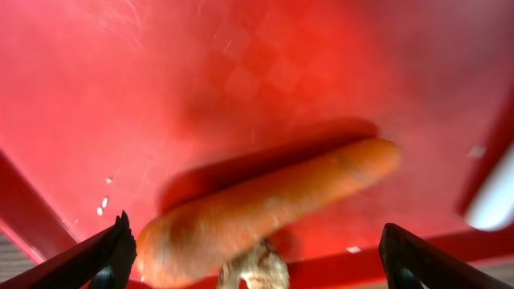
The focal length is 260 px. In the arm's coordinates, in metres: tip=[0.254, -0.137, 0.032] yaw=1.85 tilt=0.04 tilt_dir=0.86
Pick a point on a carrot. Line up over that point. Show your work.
Carrot: pixel (272, 204)
Spot straight below the gripper: (254, 202)
Offset right in the picture: about 0.007 m
Offset up in the picture: about 0.000 m
Picture right, in the arm's axes = (cos(yaw), sin(yaw)) = (cos(1.85), sin(1.85)) = (-0.276, 0.961)
Picture up, in the arm's axes = (-sin(yaw), cos(yaw)) = (-0.961, -0.276)
Move = offset right * picture right + offset up * picture up = 0.007 * (-0.276, 0.961) + 0.000 * (-0.961, -0.276) = (-0.002, 0.007) m
New position = tip + move = (0.254, -0.137) + (-0.002, 0.007) = (0.252, -0.130) m
Length of the move = sqrt((-0.002)^2 + 0.007^2) = 0.007 m
Lined up already (within 0.02 m)? 0.007 < 0.02, so yes
